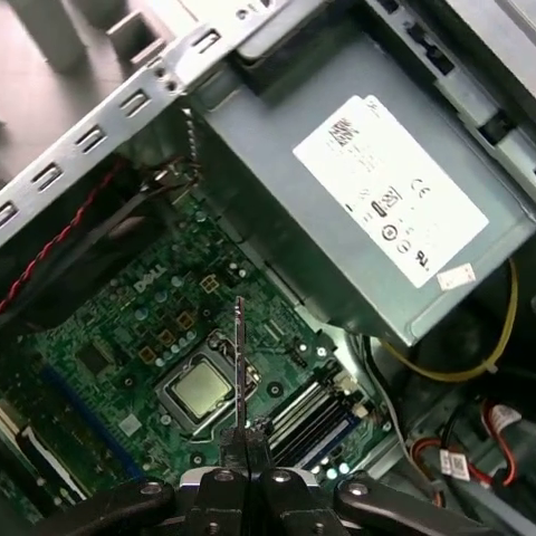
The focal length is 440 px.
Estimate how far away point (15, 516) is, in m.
0.309
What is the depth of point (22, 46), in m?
0.338
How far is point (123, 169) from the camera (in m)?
0.190
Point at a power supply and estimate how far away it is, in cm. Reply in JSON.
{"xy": [362, 189], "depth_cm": 18.5}
